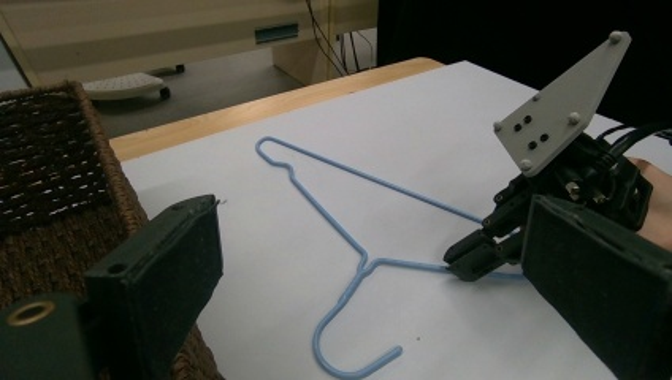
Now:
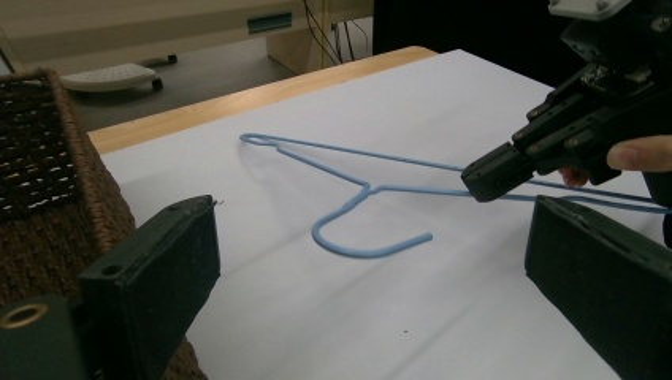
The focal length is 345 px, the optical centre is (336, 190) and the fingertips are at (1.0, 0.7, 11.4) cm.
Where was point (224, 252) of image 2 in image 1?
[226, 252]
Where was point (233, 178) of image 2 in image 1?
[245, 187]
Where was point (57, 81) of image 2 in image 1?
[83, 93]
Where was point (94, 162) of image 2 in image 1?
[120, 171]
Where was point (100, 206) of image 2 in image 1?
[132, 214]
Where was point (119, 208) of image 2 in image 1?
[141, 215]
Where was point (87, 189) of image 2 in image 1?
[120, 197]
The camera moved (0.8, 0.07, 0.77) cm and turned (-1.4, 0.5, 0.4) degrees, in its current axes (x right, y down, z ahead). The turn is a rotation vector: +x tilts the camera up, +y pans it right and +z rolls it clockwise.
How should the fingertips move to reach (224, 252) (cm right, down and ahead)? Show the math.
Match in image 1: (226, 252)
Lens distortion: small
Without the rotation = (226, 252) rotated by (1.4, -0.5, -0.4) degrees = (224, 244)
Disparity in y = 244 - 252 = -8 px, too small to triangulate
Depth ≈ 28.6 cm
Right of the camera = (x - centre x) * depth / focal length = (224 - 336) * 28.6 / 345 = -9.3 cm
Down from the camera = (y - centre y) * depth / focal length = (252 - 190) * 28.6 / 345 = 5.1 cm
Offset = (right, down, depth) - fingertips = (-9.3, 5.1, 28.6) - (1.0, 0.7, 11.4) = (-10.3, 4.4, 17.2) cm
Is that point where the fingertips would close? no
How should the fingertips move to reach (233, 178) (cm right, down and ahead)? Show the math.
Match in image 1: (245, 187)
Lens distortion: small
Without the rotation = (245, 187) rotated by (1.4, -0.5, -0.4) degrees = (242, 179)
Disparity in x = 242 - 233 = 9 px, too small to triangulate
Depth ≈ 35.5 cm
Right of the camera = (x - centre x) * depth / focal length = (233 - 336) * 35.5 / 345 = -10.6 cm
Down from the camera = (y - centre y) * depth / focal length = (178 - 190) * 35.5 / 345 = -1.2 cm
Offset = (right, down, depth) - fingertips = (-10.6, -1.2, 35.5) - (1.0, 0.7, 11.4) = (-11.6, -1.9, 24.1) cm
Is that point where the fingertips would close? no
